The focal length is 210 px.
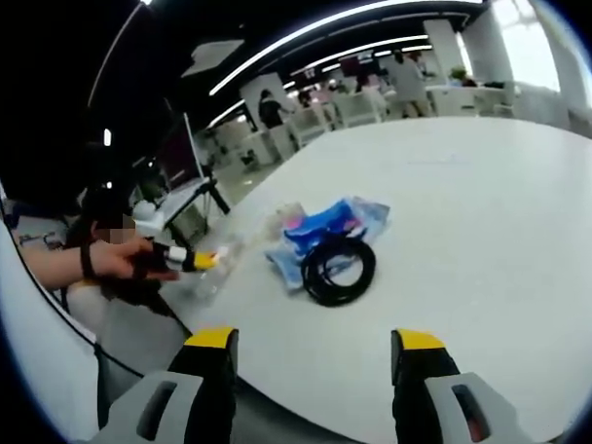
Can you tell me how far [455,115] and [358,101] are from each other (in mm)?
1534

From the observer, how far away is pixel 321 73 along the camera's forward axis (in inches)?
111.47

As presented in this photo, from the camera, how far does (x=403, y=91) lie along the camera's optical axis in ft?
6.79

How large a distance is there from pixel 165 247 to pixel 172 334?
17.7 centimetres

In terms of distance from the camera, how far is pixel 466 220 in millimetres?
254

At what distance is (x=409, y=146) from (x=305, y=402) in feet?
2.29

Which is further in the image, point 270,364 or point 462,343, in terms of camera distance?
point 270,364

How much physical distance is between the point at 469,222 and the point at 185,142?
776 millimetres

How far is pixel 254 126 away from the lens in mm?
4237

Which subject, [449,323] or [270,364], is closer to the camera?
[449,323]

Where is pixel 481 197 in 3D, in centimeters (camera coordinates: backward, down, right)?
(-27.1, -5.3, 34.8)

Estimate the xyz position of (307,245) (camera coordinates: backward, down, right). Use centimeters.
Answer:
(-34.9, 4.1, 1.9)

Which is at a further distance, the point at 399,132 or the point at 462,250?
the point at 399,132

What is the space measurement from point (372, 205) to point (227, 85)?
502.3cm

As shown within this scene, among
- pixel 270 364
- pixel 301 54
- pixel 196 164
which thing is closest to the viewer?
pixel 270 364

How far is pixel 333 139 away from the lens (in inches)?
37.90

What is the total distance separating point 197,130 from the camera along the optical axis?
423.3cm

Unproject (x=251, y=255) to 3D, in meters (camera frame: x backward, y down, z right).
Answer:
(-0.439, 0.072, -0.097)

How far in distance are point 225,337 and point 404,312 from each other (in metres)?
0.20

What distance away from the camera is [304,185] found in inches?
24.47

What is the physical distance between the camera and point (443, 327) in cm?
16.2

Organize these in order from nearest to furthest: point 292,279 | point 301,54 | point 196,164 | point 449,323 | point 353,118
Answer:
1. point 449,323
2. point 292,279
3. point 196,164
4. point 353,118
5. point 301,54

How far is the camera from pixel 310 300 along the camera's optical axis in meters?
0.28
